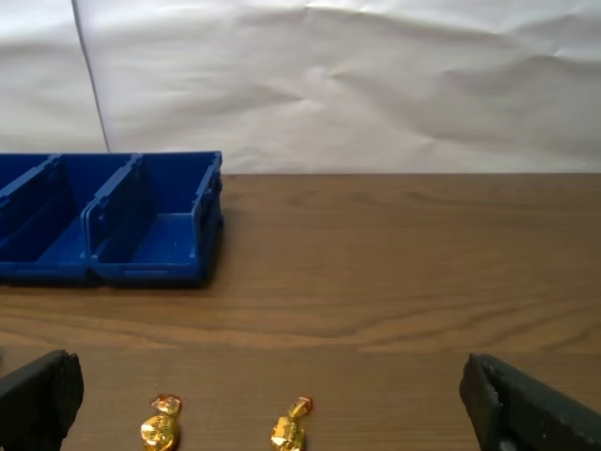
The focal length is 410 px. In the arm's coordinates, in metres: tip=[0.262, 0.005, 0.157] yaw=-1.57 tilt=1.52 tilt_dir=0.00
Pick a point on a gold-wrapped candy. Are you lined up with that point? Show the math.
Gold-wrapped candy: pixel (159, 427)
Where the gripper would land if it went straight down: below the image
Error right in the image: about -0.081 m
Error up in the image: about 0.087 m
Image right, in the arm's axes = (cos(yaw), sin(yaw)) = (cos(-1.57), sin(-1.57)) = (0.001, -1.000)
Image up, in the arm's axes = (-sin(yaw), cos(yaw)) = (1.000, 0.001)
Move = error right * image right + error up * image up = -0.081 * (0.001, -1.000) + 0.087 * (1.000, 0.001) = (0.087, 0.081) m
Target = tip + move = (0.262, 0.005) + (0.087, 0.081) = (0.349, 0.086) m
Length of the move = sqrt(0.087^2 + 0.081^2) = 0.119 m
Lined up (within 0.02 m)? 0.119 >= 0.02, so no
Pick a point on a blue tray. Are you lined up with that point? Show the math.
Blue tray: pixel (65, 217)
Where the gripper would land if it went straight down: below the image
Error right in the image: about -0.251 m
Error up in the image: about 0.332 m
Image right, in the arm's axes = (cos(yaw), sin(yaw)) = (cos(-1.57), sin(-1.57)) = (0.001, -1.000)
Image up, in the arm's axes = (-sin(yaw), cos(yaw)) = (1.000, 0.001)
Move = error right * image right + error up * image up = -0.251 * (0.001, -1.000) + 0.332 * (1.000, 0.001) = (0.332, 0.251) m
Target = tip + move = (0.262, 0.005) + (0.332, 0.251) = (0.594, 0.256) m
Length of the move = sqrt(0.332^2 + 0.251^2) = 0.416 m
Lined up (within 0.02 m)? 0.416 >= 0.02, so no
